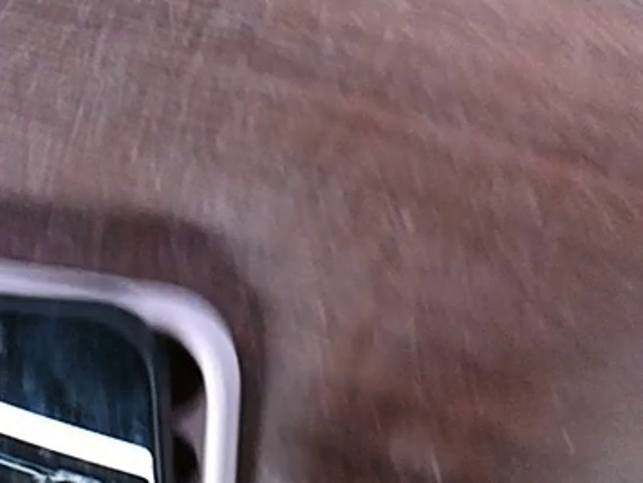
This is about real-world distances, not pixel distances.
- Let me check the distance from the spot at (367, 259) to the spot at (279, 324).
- 2.0 cm
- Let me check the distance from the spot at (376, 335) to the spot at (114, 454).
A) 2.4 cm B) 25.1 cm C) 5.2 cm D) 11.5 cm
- C
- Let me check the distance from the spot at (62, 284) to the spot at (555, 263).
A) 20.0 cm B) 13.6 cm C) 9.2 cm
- C
